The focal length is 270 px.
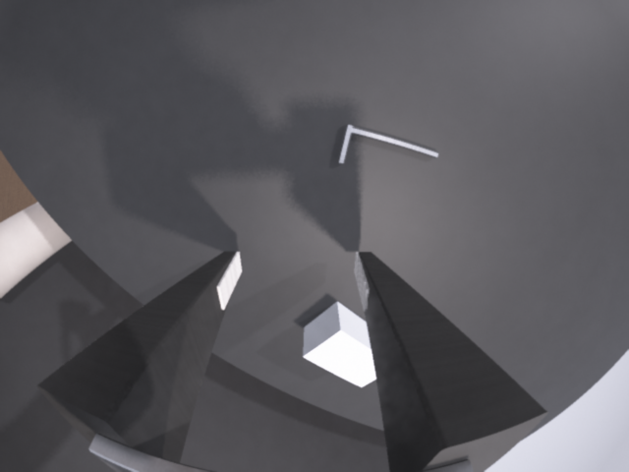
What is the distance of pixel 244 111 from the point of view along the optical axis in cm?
12.2

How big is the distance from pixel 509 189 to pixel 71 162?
29.2 cm

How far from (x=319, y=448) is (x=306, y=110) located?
71.1cm

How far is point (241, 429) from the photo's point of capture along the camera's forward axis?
43.8cm

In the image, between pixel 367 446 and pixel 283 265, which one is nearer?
pixel 283 265

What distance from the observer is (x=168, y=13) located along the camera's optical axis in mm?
95

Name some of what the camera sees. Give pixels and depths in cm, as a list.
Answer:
- block [340, 344]: 15.3 cm
- hex key [378, 138]: 12.5 cm

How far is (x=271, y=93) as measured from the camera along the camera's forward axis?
0.390 ft

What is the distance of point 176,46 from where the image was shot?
104mm

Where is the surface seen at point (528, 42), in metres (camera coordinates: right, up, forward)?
(0.131, 0.119, 0.097)

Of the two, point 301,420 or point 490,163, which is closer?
point 490,163

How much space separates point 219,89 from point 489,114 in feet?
0.485

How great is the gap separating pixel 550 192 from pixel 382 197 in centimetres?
13.2

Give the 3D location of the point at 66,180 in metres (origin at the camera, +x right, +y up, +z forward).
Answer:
(-0.177, 0.040, 0.132)

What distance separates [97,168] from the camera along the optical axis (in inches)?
5.14

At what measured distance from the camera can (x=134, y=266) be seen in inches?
6.35

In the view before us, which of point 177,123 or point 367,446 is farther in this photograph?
point 367,446

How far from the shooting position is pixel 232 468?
35.2 centimetres
